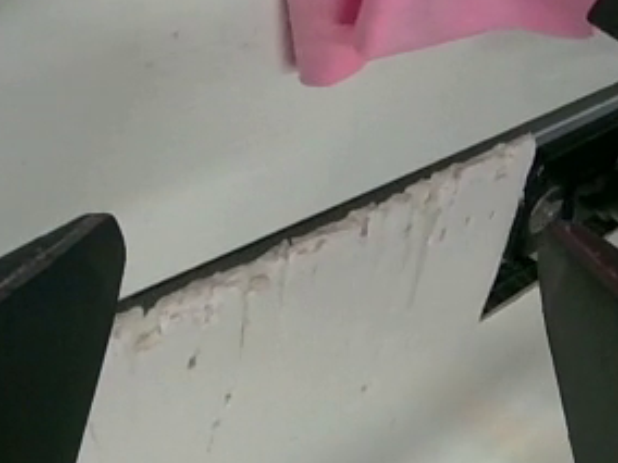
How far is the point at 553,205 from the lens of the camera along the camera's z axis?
1.469 feet

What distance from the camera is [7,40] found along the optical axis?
7.63 inches

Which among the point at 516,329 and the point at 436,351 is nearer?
the point at 436,351

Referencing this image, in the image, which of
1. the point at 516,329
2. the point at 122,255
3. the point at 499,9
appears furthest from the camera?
the point at 516,329

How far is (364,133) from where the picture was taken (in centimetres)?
31.0

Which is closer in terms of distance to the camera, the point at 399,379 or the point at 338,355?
the point at 338,355

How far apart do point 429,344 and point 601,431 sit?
1.110 feet

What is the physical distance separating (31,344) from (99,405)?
0.18 m

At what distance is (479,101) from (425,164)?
0.116 ft

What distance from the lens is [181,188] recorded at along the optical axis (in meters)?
0.26

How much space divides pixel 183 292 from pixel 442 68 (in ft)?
0.41

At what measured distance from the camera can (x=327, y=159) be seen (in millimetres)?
303

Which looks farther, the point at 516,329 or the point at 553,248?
the point at 516,329

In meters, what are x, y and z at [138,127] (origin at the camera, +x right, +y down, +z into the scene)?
(-0.047, -0.029, 0.235)

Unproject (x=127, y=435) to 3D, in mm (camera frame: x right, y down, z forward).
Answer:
(-63, 71, 312)

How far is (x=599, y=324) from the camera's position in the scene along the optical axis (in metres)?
0.11

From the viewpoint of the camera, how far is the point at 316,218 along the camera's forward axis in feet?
1.06

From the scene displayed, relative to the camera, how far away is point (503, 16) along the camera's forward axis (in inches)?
11.86

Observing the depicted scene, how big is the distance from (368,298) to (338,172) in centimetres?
8.3

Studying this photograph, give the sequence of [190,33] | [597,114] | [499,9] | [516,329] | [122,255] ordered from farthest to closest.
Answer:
[516,329] > [597,114] > [499,9] > [190,33] > [122,255]

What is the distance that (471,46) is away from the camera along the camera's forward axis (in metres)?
0.32

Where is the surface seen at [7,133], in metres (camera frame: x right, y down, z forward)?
(-0.073, -0.024, 0.209)

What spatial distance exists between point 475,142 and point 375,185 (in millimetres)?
63
